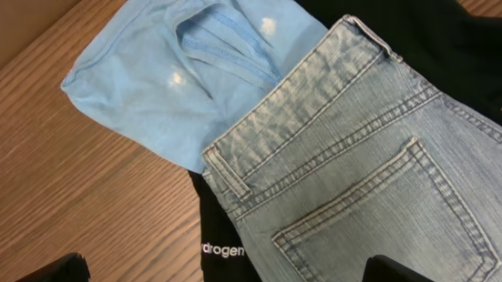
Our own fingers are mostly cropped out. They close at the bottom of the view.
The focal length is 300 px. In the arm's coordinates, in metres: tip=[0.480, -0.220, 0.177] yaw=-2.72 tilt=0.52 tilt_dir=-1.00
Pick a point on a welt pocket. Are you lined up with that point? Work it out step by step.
Welt pocket: pixel (401, 217)
Where the gripper would land: (241, 220)
Gap right in the picture ≈ 0.121 m
Gap up in the picture ≈ 0.005 m
Picture right, in the arm's axes = (cos(yaw), sin(yaw)) = (cos(-2.72), sin(-2.72)) = (-0.912, -0.409)
Picture up, in the arm's axes = (-sin(yaw), cos(yaw)) = (0.409, -0.912)
Move = gap right × picture right + gap up × picture up = 0.121 × (-0.912, -0.409) + 0.005 × (0.409, -0.912) = (-0.108, -0.054) m
Target = tip + move = (0.480, -0.220) + (-0.108, -0.054) = (0.372, -0.274) m
Length of the move = √((-0.108)² + (-0.054)²) = 0.121 m
Lined up (within 0.02 m)? 0.121 ≥ 0.02, so no
